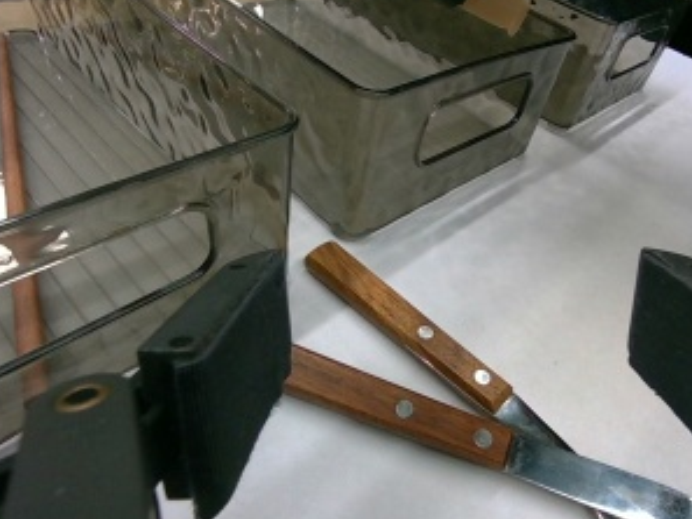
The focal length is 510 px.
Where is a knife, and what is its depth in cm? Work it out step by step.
Position in the image: (325, 382)
Opposite edges: (505, 471), (519, 434)
Apparent size = √((519 − 505)² + (471 − 434)²) = 40 px
True size ≈ 1.2 cm
Depth = focal length × true size / apparent size = 510 × 1.2 / 40 = 15.3 cm
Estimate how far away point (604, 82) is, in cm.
34.4
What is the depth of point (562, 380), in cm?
20.1
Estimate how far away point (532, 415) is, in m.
0.177
